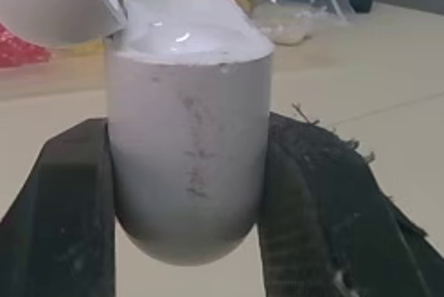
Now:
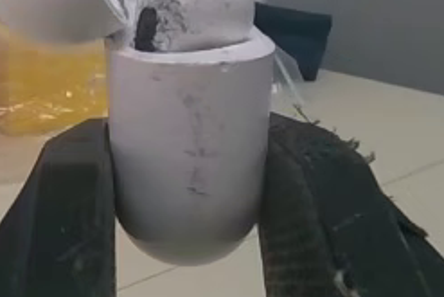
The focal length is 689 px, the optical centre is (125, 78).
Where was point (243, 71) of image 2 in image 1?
moved
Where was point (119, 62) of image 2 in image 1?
moved
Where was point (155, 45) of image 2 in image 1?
moved
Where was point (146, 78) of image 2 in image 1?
moved
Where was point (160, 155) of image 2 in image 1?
moved
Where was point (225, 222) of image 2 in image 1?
on the gripper
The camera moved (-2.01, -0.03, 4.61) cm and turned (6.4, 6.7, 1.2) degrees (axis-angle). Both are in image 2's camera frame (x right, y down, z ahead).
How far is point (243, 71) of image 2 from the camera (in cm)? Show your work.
Same point in image 1: it moved, so can't triangulate
Depth: about 7.8 cm
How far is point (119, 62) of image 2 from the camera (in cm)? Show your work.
Same point in image 1: it moved, so can't triangulate
Depth: about 8.1 cm
